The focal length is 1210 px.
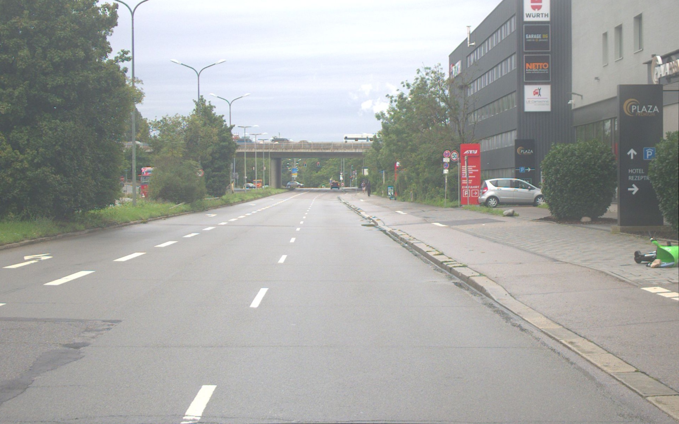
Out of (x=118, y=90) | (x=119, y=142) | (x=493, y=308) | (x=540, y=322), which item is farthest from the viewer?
(x=119, y=142)

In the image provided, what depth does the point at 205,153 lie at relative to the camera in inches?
2996

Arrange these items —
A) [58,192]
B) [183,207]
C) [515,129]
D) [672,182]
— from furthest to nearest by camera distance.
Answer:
1. [515,129]
2. [183,207]
3. [58,192]
4. [672,182]

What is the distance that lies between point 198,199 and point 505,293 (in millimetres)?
51865

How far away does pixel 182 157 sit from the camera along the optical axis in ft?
231

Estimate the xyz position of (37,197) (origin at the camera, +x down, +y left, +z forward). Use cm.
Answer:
(-28, 823, 3329)

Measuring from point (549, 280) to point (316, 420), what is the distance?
987 centimetres

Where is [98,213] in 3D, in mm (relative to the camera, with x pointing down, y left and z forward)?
(203, 8587, 43554)

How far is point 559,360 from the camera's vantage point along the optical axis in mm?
10444

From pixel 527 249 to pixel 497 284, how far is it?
775 centimetres

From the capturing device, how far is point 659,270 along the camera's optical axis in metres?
17.6

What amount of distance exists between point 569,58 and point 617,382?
61.1 m

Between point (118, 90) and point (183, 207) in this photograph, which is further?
point (183, 207)

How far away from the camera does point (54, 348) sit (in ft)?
36.6

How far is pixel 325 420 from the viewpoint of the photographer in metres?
7.86

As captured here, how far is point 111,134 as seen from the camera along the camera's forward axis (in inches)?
1549

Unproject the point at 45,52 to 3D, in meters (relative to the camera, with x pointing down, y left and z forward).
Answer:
(-4.29, 8.11, 33.65)

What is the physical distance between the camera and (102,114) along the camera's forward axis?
3819 centimetres

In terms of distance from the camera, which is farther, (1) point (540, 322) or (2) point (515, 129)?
(2) point (515, 129)

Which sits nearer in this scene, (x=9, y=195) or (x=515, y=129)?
(x=9, y=195)

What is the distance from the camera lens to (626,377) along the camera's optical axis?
9469mm

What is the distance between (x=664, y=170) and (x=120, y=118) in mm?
18831

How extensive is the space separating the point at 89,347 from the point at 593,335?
4902 millimetres
